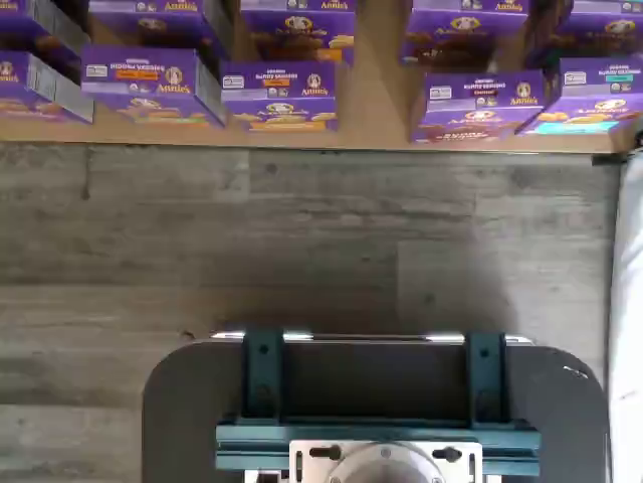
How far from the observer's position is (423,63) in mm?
855

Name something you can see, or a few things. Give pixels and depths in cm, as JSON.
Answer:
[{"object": "teal-bracketed mount", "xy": [378, 431], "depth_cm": 61.9}]

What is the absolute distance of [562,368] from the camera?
2.159 ft

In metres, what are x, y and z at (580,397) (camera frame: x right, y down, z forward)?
(0.270, 0.156, 0.658)

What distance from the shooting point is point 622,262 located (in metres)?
0.939

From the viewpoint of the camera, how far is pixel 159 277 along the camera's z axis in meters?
0.987

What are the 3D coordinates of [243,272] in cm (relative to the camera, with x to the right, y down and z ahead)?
(-14.1, 3.2, 98.2)

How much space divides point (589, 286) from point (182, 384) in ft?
2.138

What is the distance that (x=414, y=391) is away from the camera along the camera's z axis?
0.668m

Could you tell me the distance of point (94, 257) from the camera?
990mm

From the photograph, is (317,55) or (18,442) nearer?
(317,55)

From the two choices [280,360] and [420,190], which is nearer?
[280,360]

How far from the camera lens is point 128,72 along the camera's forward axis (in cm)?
71.4

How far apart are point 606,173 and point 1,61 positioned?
86.0cm

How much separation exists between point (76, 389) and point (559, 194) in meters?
0.838

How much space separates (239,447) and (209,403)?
65 mm

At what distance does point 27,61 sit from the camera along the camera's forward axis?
72.3 cm

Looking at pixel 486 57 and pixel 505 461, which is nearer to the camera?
pixel 505 461
